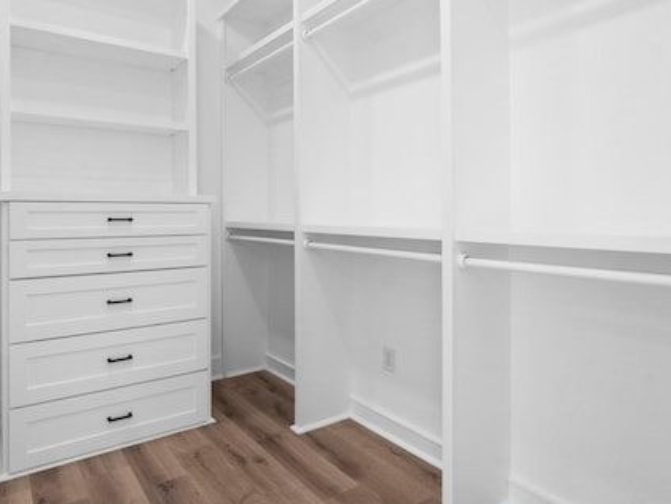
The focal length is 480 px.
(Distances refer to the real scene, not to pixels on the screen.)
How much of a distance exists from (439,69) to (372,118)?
1.27 feet

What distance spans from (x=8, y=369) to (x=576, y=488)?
192cm

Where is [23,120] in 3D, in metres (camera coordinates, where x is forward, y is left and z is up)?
(2.00, 1.41, 0.59)

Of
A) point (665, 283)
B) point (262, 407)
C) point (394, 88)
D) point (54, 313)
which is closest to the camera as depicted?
point (665, 283)

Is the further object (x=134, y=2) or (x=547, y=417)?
(x=134, y=2)

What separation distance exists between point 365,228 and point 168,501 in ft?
3.83

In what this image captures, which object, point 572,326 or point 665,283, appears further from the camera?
point 572,326

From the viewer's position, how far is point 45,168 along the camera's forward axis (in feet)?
6.94

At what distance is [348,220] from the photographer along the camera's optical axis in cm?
225

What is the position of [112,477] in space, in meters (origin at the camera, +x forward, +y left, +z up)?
(1.74, 0.82, -0.83)

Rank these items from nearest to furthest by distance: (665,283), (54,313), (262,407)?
(665,283), (54,313), (262,407)

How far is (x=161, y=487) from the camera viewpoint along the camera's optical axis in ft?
5.60

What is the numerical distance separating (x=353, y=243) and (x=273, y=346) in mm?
1120

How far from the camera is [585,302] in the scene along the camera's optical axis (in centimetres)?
153

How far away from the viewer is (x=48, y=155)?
2.12m

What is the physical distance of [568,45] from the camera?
1496mm

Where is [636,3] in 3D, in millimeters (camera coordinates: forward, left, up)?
(1353, -796, 665)

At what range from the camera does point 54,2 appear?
2.09 metres

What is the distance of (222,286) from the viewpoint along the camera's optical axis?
9.17ft

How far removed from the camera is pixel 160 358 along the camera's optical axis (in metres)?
2.03

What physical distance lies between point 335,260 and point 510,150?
902mm

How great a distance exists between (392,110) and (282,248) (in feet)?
3.63

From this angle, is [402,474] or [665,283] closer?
[665,283]
